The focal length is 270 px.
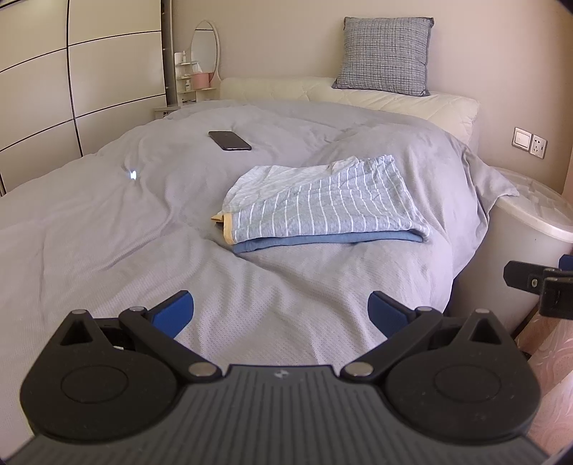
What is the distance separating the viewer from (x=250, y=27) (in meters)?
1.33

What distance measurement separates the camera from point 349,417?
44mm

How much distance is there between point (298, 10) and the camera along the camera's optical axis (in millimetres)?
1096

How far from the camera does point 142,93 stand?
1.85 m

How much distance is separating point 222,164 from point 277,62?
1.12 meters

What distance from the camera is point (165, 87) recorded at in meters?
2.02

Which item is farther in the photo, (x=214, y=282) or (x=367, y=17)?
(x=367, y=17)

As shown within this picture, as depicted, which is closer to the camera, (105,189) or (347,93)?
(105,189)

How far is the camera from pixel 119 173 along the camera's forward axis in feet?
2.30

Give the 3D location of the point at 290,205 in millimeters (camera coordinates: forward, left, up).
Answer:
(436, -15, 37)

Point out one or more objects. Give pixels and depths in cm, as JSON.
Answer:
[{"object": "striped garment", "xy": [322, 204], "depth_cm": 43.9}]

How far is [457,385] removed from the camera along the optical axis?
4.6 cm

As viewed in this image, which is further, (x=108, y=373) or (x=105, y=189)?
(x=105, y=189)

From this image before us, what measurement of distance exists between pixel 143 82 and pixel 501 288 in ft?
8.74

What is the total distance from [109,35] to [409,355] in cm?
249.3

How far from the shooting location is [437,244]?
39.0cm

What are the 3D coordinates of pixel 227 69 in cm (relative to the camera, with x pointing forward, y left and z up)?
(160.4, 37.7, 111.3)

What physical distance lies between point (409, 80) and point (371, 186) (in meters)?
0.69
